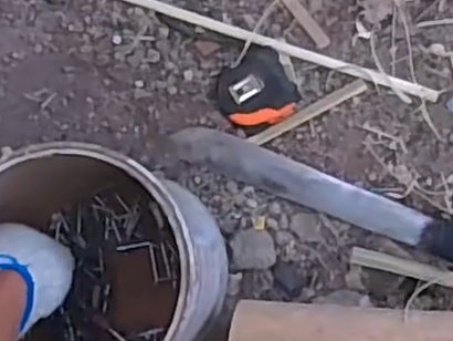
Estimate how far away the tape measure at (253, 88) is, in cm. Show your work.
Opposite edges: (218, 110), (285, 71)
Real span ≈ 7.3 cm
Apparent span = √((285 - 218)² + (110 - 71)²) = 78 px
Focal length ≈ 750 px
Distance = focal length · real span / apparent span = 750 · 7.3 / 78 = 70.2 cm
